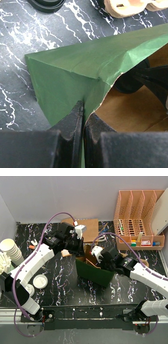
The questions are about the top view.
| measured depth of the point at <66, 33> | 0.353 m |
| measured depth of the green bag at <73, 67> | 0.144 m |
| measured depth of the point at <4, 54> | 0.309 m |
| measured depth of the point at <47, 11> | 0.326 m |
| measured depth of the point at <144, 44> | 0.105 m |
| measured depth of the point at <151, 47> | 0.105 m |
